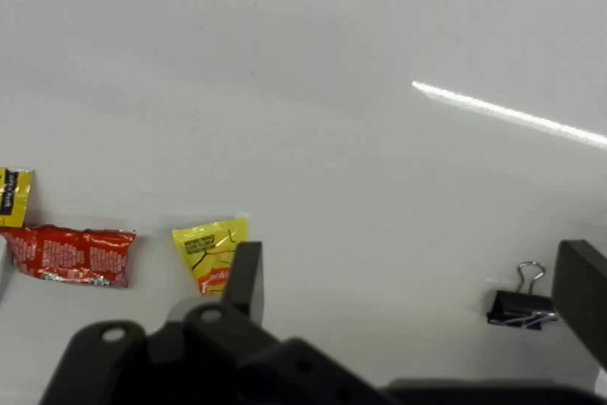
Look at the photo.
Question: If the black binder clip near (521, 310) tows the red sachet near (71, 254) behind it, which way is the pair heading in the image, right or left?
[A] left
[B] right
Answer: B

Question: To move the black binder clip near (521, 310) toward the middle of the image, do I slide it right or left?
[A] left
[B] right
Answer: A

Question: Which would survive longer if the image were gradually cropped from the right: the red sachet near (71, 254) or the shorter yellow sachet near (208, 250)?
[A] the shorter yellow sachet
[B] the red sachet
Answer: B

